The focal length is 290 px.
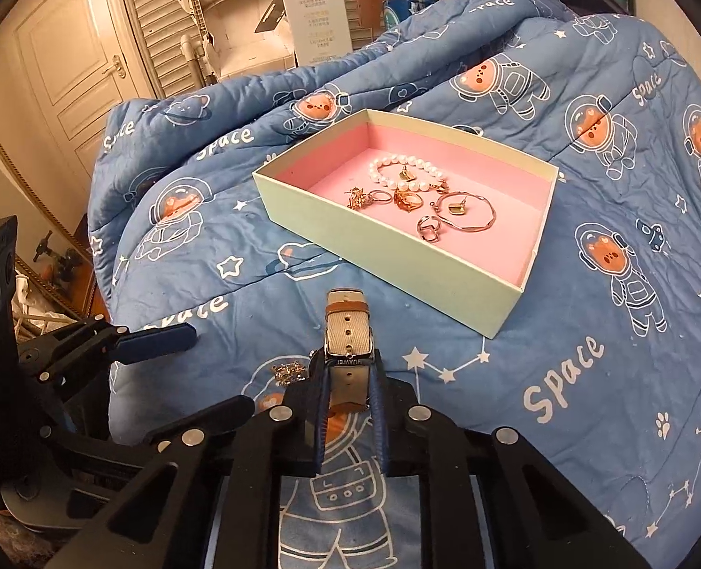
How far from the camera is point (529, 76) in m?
0.201

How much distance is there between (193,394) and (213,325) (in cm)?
5.0

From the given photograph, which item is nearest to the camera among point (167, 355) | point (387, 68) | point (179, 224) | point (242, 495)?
point (242, 495)

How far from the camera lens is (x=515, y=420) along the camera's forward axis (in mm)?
123

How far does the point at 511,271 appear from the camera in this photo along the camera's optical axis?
0.593 feet

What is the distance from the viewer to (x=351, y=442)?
12.9 centimetres

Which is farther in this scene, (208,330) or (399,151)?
(399,151)

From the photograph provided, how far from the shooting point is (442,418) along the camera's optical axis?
0.076m

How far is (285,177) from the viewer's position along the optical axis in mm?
227

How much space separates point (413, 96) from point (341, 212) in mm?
247

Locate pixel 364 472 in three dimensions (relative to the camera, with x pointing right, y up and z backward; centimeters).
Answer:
(0.7, -9.2, -11.9)

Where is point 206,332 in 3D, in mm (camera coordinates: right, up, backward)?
(-95, -32, -173)

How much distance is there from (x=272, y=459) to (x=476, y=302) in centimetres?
12.2

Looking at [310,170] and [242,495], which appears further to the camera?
[310,170]

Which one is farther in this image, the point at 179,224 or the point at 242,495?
the point at 179,224

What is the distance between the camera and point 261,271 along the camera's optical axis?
20.2 centimetres

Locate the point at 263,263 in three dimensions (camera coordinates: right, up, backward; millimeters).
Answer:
(-64, 16, -206)

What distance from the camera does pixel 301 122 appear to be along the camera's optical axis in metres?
0.294

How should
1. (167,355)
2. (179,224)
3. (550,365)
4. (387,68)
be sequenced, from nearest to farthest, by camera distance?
(550,365), (167,355), (179,224), (387,68)

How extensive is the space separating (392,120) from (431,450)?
0.280m

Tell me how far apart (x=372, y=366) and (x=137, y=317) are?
0.191 metres

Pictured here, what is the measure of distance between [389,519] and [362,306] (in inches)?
4.10

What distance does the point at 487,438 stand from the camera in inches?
2.69
